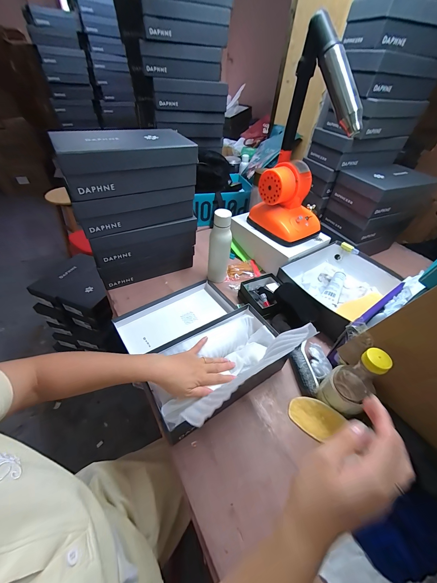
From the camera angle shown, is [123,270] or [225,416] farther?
[123,270]

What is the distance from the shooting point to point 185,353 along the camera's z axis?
456mm

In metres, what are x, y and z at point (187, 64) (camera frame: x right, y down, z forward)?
(-0.116, -0.850, 0.849)

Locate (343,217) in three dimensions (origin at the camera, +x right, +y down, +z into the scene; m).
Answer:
(0.469, -0.279, 0.854)

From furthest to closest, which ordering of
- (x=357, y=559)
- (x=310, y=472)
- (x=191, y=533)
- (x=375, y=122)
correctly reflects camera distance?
(x=375, y=122), (x=191, y=533), (x=357, y=559), (x=310, y=472)

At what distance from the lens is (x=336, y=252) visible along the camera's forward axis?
0.837 metres

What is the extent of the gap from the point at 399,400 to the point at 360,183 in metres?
0.648

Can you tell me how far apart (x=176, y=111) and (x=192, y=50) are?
0.190 metres

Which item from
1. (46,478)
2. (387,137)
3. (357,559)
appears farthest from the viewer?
(387,137)

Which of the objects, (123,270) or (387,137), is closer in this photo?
(123,270)

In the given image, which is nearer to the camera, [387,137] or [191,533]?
[191,533]

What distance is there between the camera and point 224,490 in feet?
1.282

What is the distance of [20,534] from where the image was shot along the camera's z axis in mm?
198

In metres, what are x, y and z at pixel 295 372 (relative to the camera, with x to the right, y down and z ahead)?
(0.192, 0.203, 0.567)

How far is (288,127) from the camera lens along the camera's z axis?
2.252ft

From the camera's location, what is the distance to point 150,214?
0.605 metres

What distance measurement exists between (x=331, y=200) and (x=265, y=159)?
15.61 inches

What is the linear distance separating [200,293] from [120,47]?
1.974m

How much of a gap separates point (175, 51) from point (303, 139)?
2.000 feet

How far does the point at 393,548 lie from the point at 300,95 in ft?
3.234

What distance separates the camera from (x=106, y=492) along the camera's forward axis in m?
0.422

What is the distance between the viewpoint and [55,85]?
4.892ft

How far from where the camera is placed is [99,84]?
5.462ft
